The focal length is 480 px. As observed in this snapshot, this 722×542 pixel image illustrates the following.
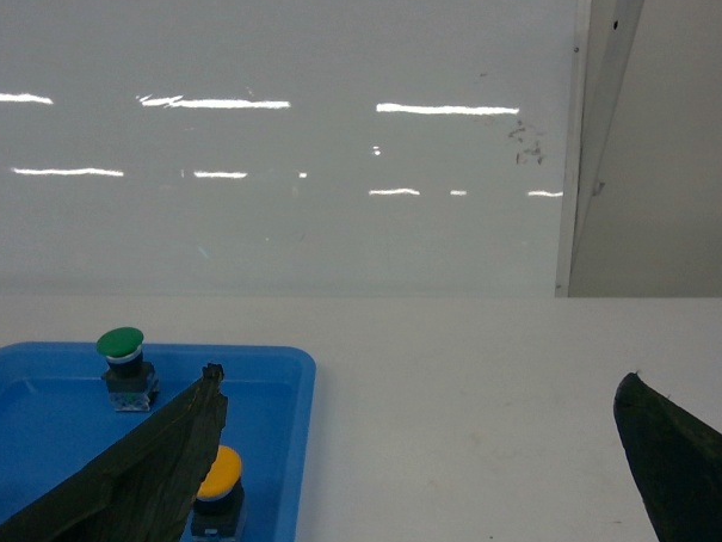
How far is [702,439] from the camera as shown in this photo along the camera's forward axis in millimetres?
77

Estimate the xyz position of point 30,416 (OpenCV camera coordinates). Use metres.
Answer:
(-0.304, 0.134, 0.445)

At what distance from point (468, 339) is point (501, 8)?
41.8 cm

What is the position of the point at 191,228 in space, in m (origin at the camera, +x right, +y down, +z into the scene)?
(-0.225, -0.056, 0.646)

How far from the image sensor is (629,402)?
0.094 meters

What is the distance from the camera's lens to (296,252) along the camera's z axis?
654mm

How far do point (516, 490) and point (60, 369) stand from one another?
449 millimetres

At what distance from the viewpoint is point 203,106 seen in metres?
0.616

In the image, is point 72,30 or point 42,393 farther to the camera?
point 72,30

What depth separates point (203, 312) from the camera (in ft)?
1.995

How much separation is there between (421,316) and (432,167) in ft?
0.654

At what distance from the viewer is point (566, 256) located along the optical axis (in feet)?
2.180

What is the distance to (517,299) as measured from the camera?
65.1cm

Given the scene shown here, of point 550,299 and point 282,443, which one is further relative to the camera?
point 550,299

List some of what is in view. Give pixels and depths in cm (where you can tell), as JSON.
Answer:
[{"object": "green button", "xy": [122, 346], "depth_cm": 41.7}, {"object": "yellow button", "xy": [216, 474]}]

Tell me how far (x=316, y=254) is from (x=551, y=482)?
397mm

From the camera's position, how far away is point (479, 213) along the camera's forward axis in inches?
25.65
